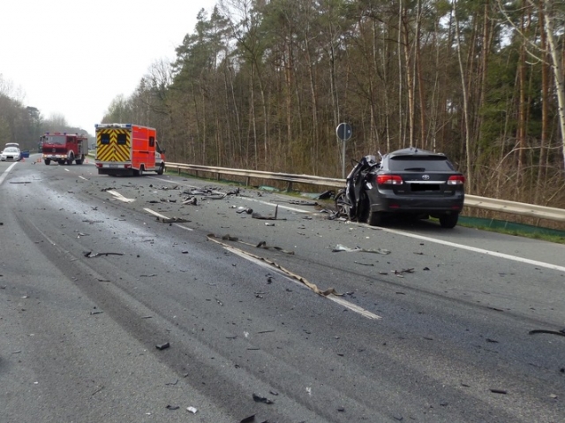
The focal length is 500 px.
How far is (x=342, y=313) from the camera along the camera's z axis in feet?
16.7

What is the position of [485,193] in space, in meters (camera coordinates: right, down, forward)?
(6.35, -0.55, 15.59)

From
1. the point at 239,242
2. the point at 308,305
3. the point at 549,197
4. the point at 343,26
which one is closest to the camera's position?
the point at 308,305

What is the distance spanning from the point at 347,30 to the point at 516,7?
13670mm

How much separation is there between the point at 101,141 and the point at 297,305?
2500 centimetres

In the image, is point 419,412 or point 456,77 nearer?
point 419,412

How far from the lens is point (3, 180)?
23.4 meters

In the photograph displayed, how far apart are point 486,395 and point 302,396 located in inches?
50.0

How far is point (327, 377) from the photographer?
364cm

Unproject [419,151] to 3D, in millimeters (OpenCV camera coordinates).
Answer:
(3003, -1313, 10883)

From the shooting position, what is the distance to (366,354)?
4082 mm

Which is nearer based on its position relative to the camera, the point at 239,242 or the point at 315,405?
the point at 315,405

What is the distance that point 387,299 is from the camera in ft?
18.4

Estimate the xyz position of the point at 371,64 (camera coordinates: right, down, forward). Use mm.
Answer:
(5308, -8767, 29766)

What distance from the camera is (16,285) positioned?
19.7ft

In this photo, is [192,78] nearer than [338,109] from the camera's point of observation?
No

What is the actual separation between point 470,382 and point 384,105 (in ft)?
94.8

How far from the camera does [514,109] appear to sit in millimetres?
26047

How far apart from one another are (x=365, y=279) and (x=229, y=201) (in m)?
9.96

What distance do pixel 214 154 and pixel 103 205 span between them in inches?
1515

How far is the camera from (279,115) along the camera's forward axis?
37.6m

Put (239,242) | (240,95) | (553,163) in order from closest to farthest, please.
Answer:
(239,242)
(553,163)
(240,95)

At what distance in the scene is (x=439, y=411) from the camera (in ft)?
10.4
